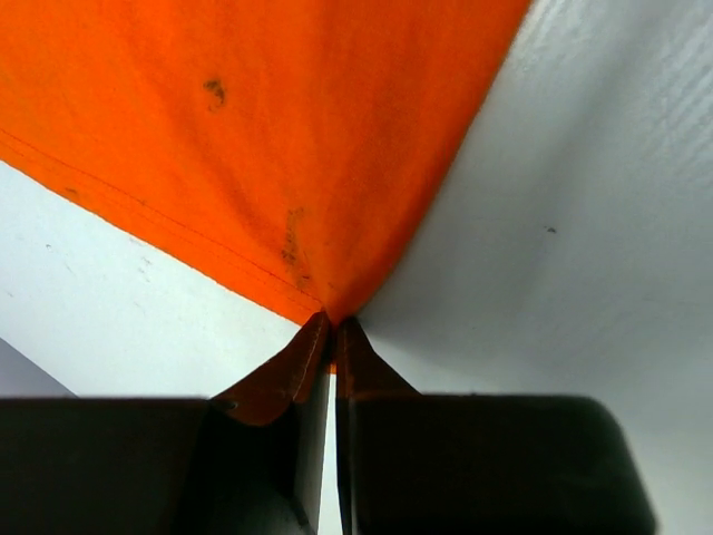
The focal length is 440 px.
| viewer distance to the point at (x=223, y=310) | 19 cm. |
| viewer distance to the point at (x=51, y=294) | 27 cm. |
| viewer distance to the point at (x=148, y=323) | 23 cm. |
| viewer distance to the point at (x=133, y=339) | 25 cm. |
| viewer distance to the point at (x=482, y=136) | 10 cm. |
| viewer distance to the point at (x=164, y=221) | 17 cm. |
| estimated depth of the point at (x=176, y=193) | 16 cm. |
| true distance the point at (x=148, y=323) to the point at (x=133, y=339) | 3 cm. |
